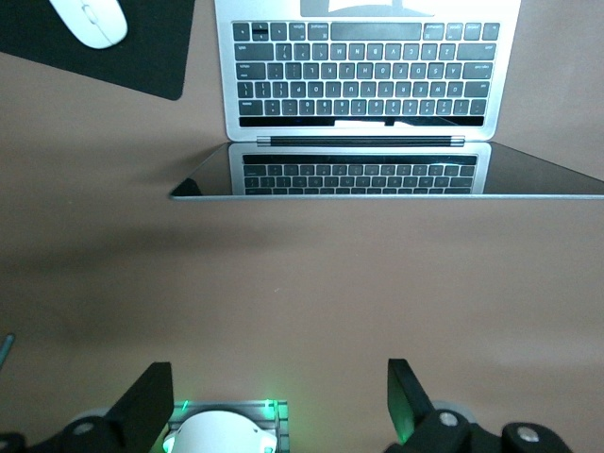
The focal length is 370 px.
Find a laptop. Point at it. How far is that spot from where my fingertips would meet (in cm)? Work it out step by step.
Where the fingertips would meet: at (282, 368), depth ≈ 16.4 cm
Laptop: at (355, 96), depth ≈ 39.3 cm
Forward = object depth − fingertip depth = 39.3 − 16.4 = 22.9 cm
Right of the fingertips ≈ 6.5 cm
Down from the fingertips ≈ -20.6 cm
Total distance = √(forward² + right² + down²) = √(22.9² + 6.5² + (-20.6)²) = 31.5 cm
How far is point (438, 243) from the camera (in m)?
0.47
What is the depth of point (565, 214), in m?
0.46
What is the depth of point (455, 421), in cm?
10.2
